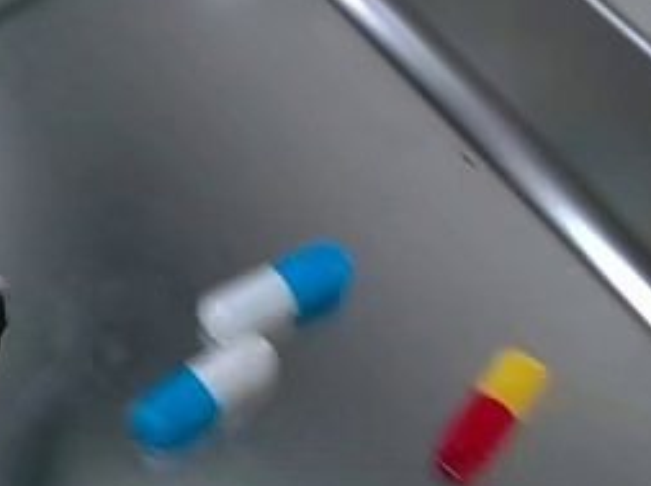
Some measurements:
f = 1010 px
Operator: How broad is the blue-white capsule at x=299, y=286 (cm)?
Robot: 1.0 cm
